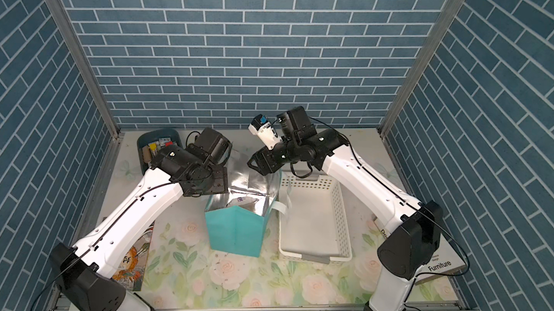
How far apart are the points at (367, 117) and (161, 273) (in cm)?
101.7
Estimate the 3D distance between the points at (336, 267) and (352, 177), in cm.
45.2
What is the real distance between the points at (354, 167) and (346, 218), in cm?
39.5
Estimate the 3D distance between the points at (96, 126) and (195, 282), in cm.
72.4
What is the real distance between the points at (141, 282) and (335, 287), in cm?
57.0
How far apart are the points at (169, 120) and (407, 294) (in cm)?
102.9
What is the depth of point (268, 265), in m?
0.868
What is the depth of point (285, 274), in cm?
85.2
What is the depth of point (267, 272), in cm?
85.4
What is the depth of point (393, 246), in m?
0.484
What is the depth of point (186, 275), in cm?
85.0
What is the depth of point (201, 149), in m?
0.566
